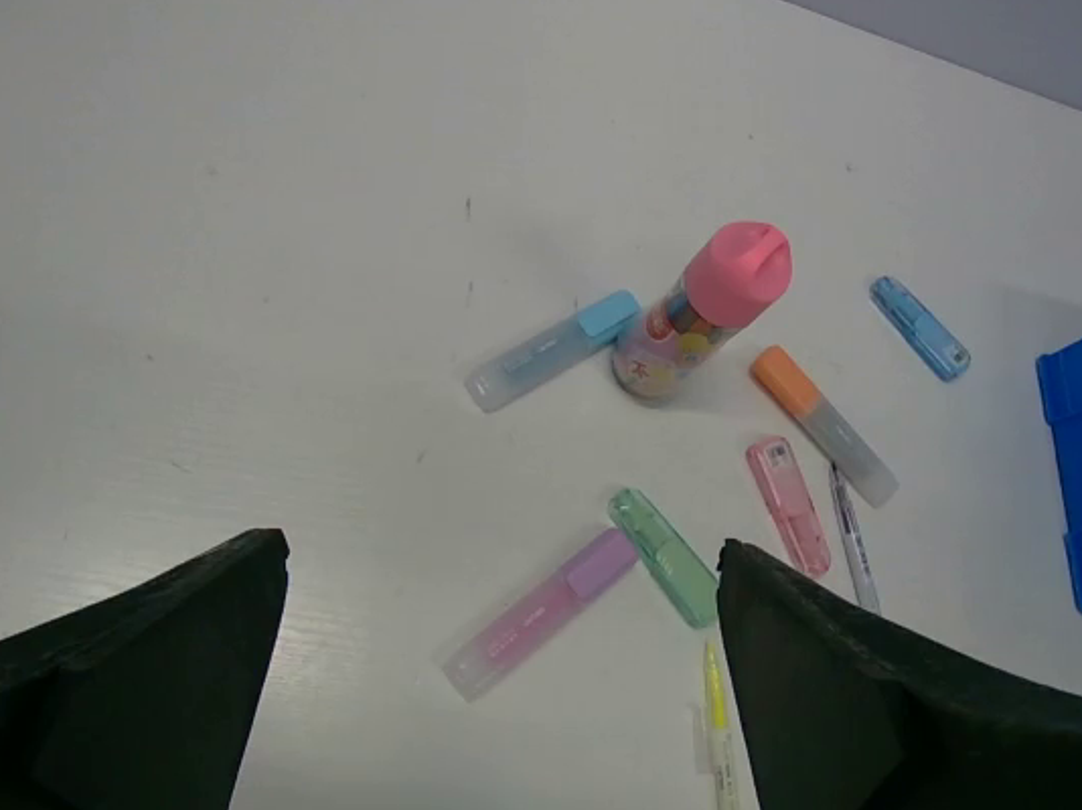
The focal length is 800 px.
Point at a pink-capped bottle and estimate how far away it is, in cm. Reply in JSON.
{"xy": [742, 270], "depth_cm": 34.8}
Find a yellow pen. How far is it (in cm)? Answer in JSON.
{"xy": [716, 705], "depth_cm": 42.1}
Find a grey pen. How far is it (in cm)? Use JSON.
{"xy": [864, 588], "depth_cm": 46.7}
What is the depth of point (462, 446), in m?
0.42
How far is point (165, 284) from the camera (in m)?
0.40
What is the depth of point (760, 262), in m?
0.35
